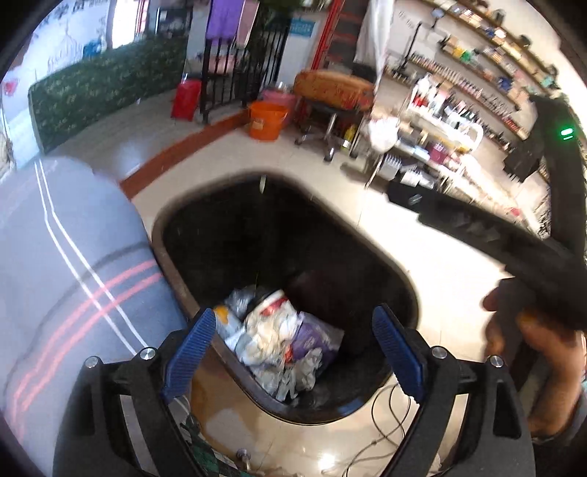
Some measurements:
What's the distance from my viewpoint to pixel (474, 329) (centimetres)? 88.4
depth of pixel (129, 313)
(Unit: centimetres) 12.3
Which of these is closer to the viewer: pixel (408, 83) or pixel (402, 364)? pixel (402, 364)
